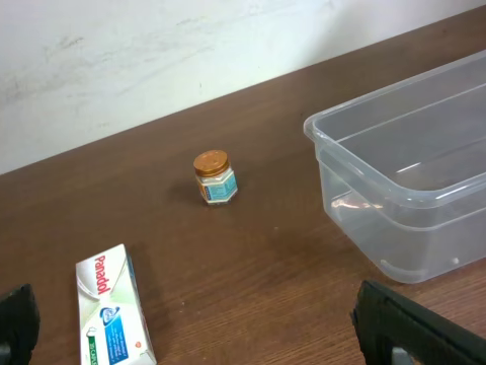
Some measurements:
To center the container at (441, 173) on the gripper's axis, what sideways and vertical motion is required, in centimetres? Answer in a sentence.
The in-plane displacement from the gripper axis to the container at (441, 173) amounts to 24.6 cm to the right and 6.4 cm down.
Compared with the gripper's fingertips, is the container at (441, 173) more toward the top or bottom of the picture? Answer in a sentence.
The container at (441, 173) is closer to the top edge than the gripper's fingertips.
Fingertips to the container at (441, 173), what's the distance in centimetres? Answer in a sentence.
From the end effector fingertips to the container at (441, 173) it is 34.3 cm.
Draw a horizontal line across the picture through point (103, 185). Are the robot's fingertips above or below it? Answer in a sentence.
The robot's fingertips appear below point (103, 185) in the picture.
